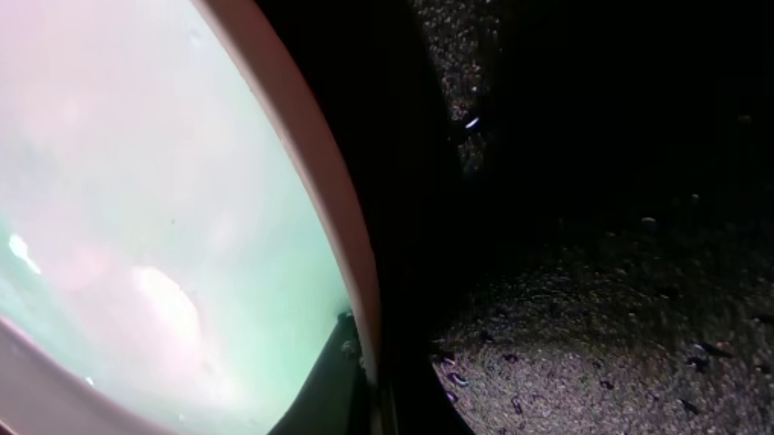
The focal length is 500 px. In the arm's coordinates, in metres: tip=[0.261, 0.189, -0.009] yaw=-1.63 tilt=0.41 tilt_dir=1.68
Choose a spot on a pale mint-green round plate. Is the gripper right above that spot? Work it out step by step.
Pale mint-green round plate: at (133, 259)
Spot straight below the gripper: (397, 302)
Offset right in the picture ≈ -0.076 m
Offset up in the picture ≈ -0.008 m (measured parallel to the ground, though from here the point appears above the landing spot)
Picture right, in the arm's axes = (cos(yaw), sin(yaw)) = (cos(-1.63), sin(-1.63)) = (-0.059, -0.998)
Picture up, in the arm's axes = (-sin(yaw), cos(yaw)) = (0.998, -0.059)
Move = offset right × picture right + offset up × picture up = -0.076 × (-0.059, -0.998) + (-0.008) × (0.998, -0.059) = (-0.004, 0.076) m
Goal = tip + move = (0.261, 0.189) + (-0.004, 0.076) = (0.257, 0.265) m
Distance to move = √((-0.004)² + 0.076²) = 0.076 m
Lined up (within 0.02 m)? 0.076 ≥ 0.02, so no
